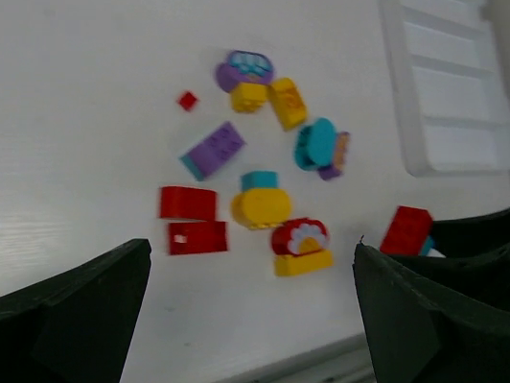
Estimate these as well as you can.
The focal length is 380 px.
My fingers vs the purple brick at (220, 146): how far apart, left to right in inches? Answer: left: 1.6 inches
My fingers vs the small yellow cube at (248, 96): how far apart, left to right in inches? Answer: left: 0.5 inches
